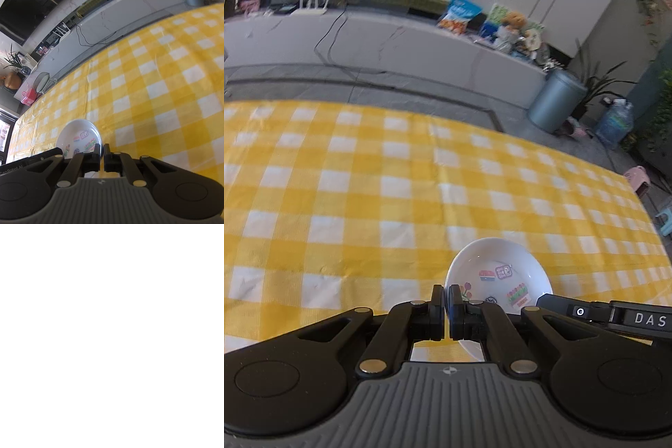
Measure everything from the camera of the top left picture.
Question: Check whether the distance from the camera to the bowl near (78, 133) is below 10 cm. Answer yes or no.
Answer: No

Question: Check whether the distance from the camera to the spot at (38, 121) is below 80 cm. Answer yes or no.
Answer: Yes

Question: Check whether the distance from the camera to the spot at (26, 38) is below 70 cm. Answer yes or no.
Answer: No

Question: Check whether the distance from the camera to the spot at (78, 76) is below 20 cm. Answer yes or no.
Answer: No

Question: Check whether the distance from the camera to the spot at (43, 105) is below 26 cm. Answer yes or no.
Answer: No

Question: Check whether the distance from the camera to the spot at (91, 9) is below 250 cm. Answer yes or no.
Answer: Yes

